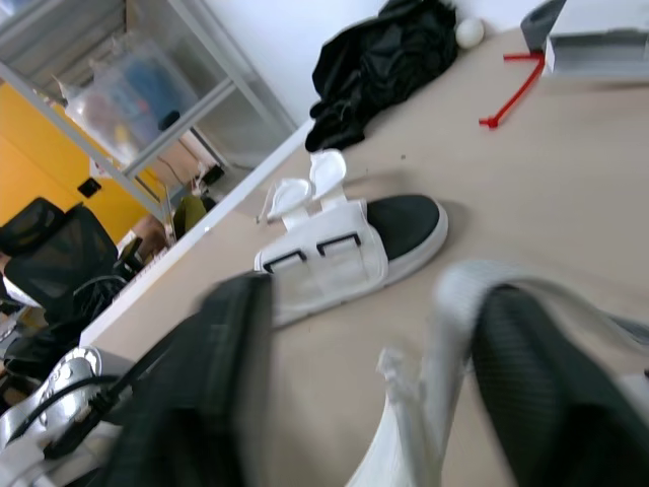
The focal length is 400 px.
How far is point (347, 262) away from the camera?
1.050ft

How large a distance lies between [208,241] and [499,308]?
0.661 m

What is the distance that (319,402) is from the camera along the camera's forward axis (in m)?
0.266

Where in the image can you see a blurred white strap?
(442, 335)

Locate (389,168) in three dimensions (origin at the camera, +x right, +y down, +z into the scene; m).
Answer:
(0.078, -0.090, 0.474)

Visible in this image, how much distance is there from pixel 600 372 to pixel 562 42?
385mm

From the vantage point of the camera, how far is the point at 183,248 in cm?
75.9

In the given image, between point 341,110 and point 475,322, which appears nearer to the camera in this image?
point 475,322

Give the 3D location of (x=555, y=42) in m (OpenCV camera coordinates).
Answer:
(0.207, -0.182, 0.351)

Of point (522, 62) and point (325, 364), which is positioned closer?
point (325, 364)

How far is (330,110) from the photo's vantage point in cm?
63.4

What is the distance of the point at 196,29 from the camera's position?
126.4 centimetres

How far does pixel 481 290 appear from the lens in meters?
0.082

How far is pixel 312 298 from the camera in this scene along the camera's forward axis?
338mm

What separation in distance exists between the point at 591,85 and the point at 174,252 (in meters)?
0.694

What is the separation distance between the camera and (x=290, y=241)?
329 mm

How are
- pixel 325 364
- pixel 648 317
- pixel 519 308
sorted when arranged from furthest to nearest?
pixel 325 364 > pixel 648 317 > pixel 519 308

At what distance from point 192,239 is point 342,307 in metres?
0.511
